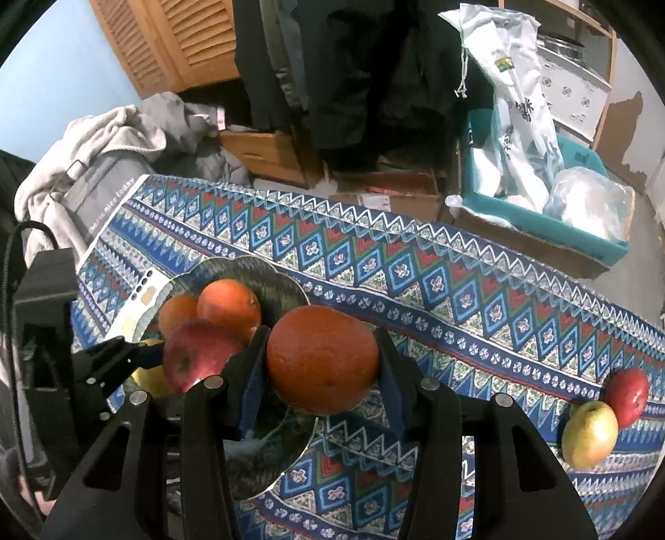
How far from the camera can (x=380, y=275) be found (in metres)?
0.242

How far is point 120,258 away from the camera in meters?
0.351

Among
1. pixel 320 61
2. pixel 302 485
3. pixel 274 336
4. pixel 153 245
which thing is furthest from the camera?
pixel 153 245

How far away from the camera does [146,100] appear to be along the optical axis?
533mm

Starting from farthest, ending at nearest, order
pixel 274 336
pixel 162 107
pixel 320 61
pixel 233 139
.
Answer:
pixel 233 139
pixel 162 107
pixel 320 61
pixel 274 336

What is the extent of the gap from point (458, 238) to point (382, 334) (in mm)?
184

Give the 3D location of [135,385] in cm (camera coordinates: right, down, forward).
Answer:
(-22.2, 13.3, 21.1)

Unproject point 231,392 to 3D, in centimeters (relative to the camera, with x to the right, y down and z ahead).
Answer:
(-3.2, 3.9, 7.2)

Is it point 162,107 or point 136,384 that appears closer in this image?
point 136,384

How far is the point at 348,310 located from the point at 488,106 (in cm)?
49.5

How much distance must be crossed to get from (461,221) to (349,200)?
30.8cm

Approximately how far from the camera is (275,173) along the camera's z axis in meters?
0.816

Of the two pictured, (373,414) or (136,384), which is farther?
(136,384)

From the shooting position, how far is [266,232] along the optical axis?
0.310m

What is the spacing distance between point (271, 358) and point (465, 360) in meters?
0.185

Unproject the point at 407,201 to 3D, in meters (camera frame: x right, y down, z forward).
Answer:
(0.178, -0.161, 0.582)

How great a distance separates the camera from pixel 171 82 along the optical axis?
0.582 metres

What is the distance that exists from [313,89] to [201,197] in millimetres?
256

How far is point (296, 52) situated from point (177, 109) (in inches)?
18.95

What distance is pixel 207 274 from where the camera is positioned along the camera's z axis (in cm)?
25.9

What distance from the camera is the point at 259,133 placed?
0.698 meters

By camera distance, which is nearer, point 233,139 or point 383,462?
point 383,462

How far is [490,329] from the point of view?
0.211 metres
